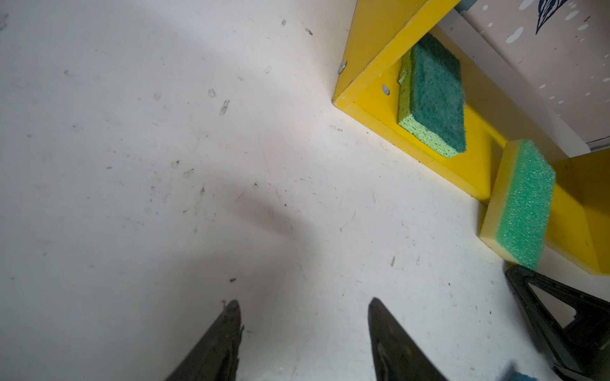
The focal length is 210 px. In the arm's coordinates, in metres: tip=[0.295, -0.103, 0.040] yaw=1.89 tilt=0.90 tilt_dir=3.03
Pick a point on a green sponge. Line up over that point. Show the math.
Green sponge: at (515, 223)
Where the gripper would land: (279, 297)
Gap right in the image ≈ 0.241 m
Gap up in the image ≈ 0.052 m
Image right, in the arm's axes = (cos(yaw), sin(yaw)) = (cos(1.89), sin(1.89)) = (-0.314, 0.949)
Image up, in the arm's axes = (-sin(yaw), cos(yaw)) = (-0.949, -0.314)
Move = gap right × image right + gap up × image up = 0.241 × (-0.314, 0.949) + 0.052 × (-0.949, -0.314) = (-0.125, 0.212) m
New position = tip + move = (0.295, -0.103) + (-0.125, 0.212) = (0.170, 0.109) m
Distance to move = √((-0.125)² + 0.212²) = 0.246 m
Lined up already (within 0.02 m)? 0.246 ≥ 0.02, so no
